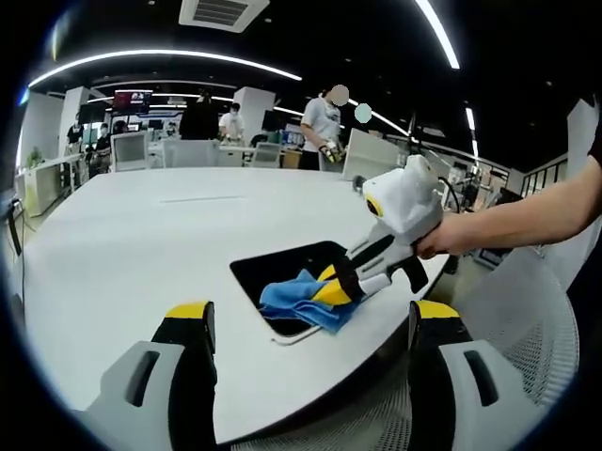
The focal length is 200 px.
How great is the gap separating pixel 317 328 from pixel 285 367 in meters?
0.065

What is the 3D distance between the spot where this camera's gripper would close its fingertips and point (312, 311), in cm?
11.0

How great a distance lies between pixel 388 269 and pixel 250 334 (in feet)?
0.532

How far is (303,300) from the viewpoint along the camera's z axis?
223 mm

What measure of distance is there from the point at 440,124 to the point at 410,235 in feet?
19.977

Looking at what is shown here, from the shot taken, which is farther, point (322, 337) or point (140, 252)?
point (140, 252)

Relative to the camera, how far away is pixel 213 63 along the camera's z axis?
136.17 inches

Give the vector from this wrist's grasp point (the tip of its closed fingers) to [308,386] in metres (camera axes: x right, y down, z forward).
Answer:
(0.003, 0.104, 0.015)

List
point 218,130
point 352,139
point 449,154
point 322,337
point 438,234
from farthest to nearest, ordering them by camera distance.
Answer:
point 449,154 → point 218,130 → point 352,139 → point 322,337 → point 438,234

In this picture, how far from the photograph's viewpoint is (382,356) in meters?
0.180

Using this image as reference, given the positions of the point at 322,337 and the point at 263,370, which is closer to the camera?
the point at 263,370

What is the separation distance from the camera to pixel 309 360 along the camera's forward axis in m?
0.169

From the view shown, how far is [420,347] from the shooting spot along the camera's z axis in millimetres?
61

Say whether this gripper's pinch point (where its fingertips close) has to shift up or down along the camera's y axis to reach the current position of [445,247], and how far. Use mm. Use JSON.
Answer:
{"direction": "up", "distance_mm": 23}

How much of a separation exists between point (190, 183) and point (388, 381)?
813 millimetres

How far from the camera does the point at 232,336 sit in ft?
0.576

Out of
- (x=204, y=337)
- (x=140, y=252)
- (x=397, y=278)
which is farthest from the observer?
(x=397, y=278)

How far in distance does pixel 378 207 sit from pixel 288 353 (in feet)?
0.576

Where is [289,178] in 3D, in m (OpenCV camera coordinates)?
(-0.104, -0.246, 1.094)

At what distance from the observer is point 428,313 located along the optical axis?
8.2 cm

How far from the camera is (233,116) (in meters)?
3.620

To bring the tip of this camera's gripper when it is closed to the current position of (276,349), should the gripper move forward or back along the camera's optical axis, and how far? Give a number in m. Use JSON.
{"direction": "forward", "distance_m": 0.050}

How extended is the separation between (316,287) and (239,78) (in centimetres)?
626.9

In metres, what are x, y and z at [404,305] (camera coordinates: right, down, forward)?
(0.153, 0.132, 0.269)

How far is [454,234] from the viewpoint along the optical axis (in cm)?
17.0

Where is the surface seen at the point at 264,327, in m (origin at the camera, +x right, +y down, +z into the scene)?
(-0.048, 0.118, 0.198)
